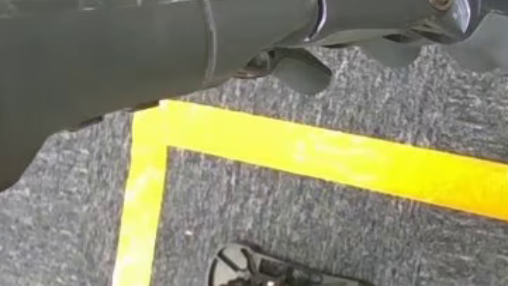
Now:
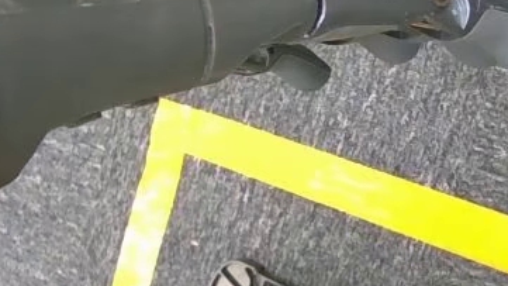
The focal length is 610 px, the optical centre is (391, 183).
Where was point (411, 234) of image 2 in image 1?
[398, 193]
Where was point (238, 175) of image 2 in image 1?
[223, 159]
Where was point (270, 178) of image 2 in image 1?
[255, 158]
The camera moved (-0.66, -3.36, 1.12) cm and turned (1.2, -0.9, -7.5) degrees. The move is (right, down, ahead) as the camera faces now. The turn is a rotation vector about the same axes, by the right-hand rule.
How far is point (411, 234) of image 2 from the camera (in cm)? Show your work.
In image 1: (398, 193)
Lens distortion: small
Corrected for the turn = (398, 193) rotated by (-1.2, 0.9, 7.5) degrees = (405, 207)
Disparity in y = 207 − 234 = -27 px
Pixels from centre = 207 − 183 = 24 px
Depth = (focal length × move down − pixels from centre × move ahead) ÷ disparity = (610 × (-3.36) − 24 × 1.12) ÷ (-27) = (-2049.6 − 26.88) ÷ (-27) = -2076.48 ÷ (-27) = 76.9 cm
